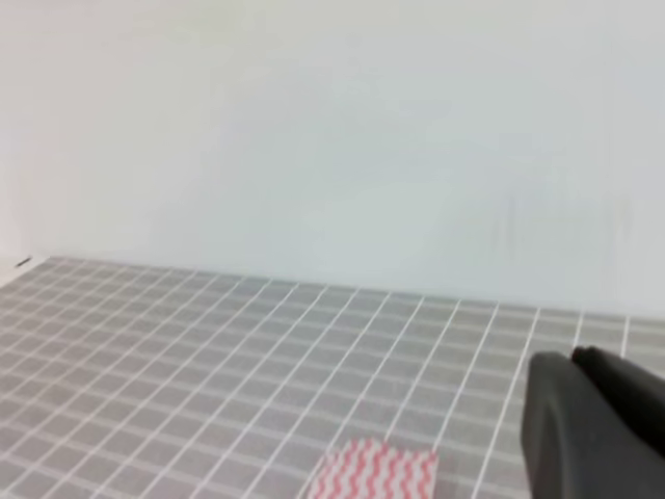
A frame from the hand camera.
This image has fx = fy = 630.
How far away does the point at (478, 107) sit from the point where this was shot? Its depth is about 706 mm.
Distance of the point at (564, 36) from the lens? Around 635 mm.
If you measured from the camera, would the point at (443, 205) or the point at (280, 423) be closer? Pretty sure it's the point at (280, 423).
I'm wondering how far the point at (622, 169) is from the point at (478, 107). I get 166 mm.
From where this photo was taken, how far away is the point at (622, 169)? The camera is 677 mm from the point at (622, 169).
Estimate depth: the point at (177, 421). Maybe 689 mm.
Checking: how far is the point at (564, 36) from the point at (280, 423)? Close to 487 mm.
